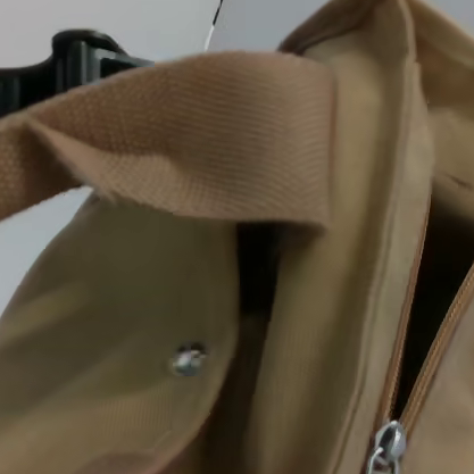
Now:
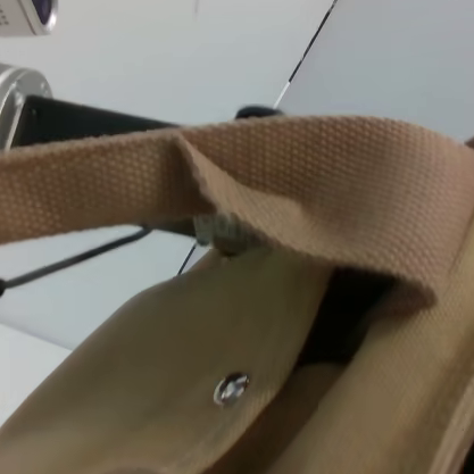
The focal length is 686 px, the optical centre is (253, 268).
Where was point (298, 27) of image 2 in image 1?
out of view
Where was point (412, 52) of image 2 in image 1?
out of view
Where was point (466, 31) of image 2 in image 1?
out of view
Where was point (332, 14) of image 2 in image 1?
out of view
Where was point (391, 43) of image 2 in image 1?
out of view
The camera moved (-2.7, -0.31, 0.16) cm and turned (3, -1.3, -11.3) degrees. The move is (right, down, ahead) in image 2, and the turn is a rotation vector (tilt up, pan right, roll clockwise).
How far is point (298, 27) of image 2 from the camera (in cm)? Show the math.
In image 1: out of view, so can't triangulate
Depth by eye ≈ 84.3 cm
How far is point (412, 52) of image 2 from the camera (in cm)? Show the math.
In image 1: out of view, so can't triangulate
Depth by eye ≈ 75.4 cm
